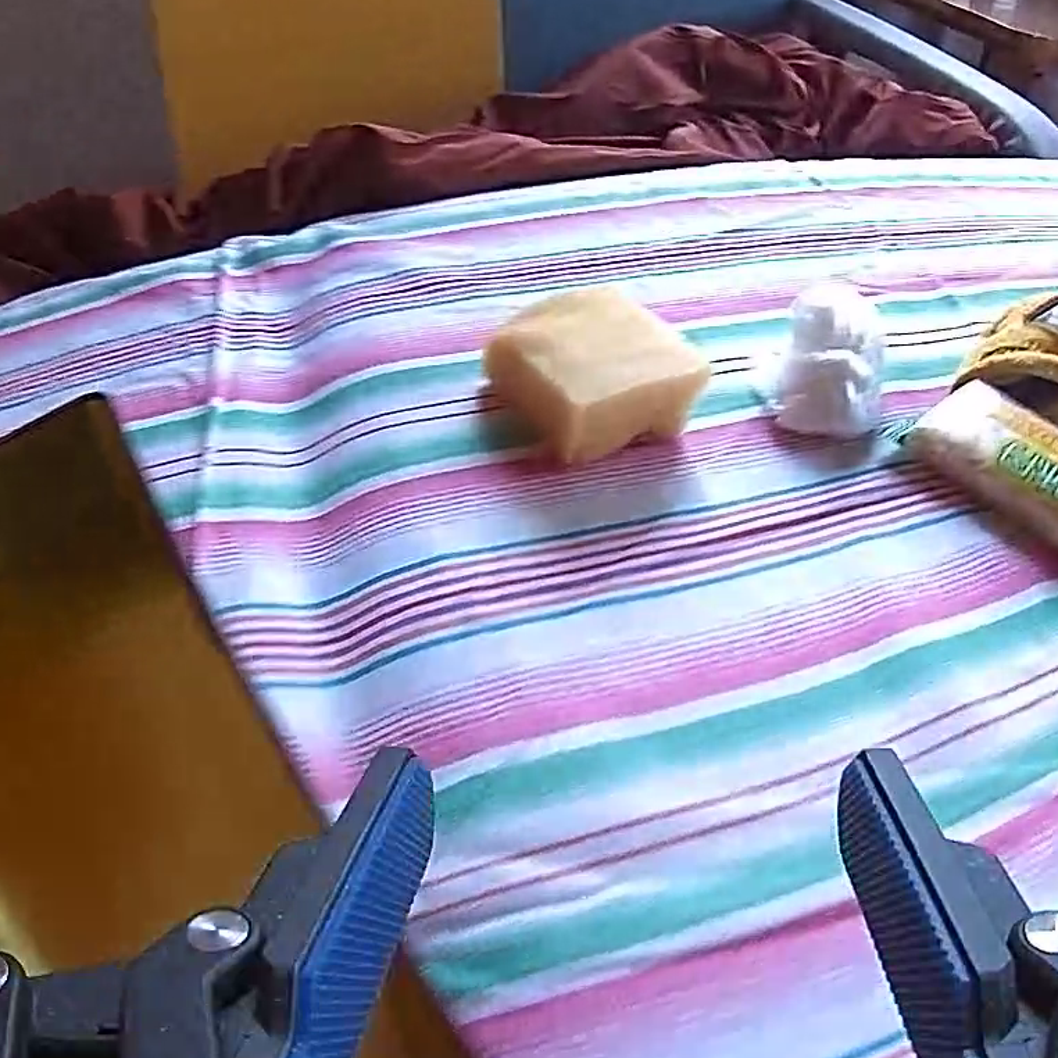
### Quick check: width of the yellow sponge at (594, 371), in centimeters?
around 6.9 centimeters

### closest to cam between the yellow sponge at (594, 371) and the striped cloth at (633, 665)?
the striped cloth

